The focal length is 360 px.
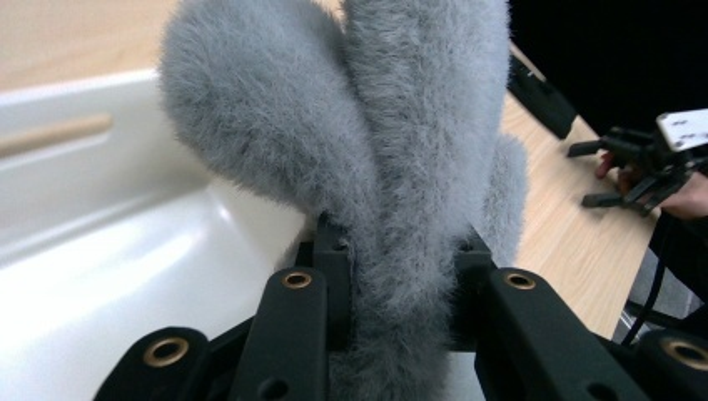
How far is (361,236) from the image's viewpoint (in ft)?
0.28

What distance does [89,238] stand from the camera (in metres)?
0.23

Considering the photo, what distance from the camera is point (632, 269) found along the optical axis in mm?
475

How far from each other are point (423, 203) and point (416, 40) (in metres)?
0.04

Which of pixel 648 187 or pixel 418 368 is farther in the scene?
pixel 648 187

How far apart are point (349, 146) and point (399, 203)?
1.8cm

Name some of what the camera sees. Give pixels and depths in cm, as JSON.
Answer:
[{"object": "grey mitten", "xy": [401, 151], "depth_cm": 8.5}]

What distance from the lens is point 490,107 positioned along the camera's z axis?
9.0cm

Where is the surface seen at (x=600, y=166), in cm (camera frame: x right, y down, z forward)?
(37.5, -5.1, 54.3)

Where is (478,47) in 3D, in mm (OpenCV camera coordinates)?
(30, -36, 85)

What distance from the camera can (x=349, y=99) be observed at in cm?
8.9

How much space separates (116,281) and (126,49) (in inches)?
7.97

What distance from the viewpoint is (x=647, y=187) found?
454 mm

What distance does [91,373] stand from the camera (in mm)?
202

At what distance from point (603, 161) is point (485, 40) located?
1.837ft

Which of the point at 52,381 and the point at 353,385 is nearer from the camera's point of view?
the point at 353,385

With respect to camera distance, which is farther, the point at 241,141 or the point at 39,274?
the point at 39,274

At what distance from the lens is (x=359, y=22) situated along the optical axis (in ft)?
0.28
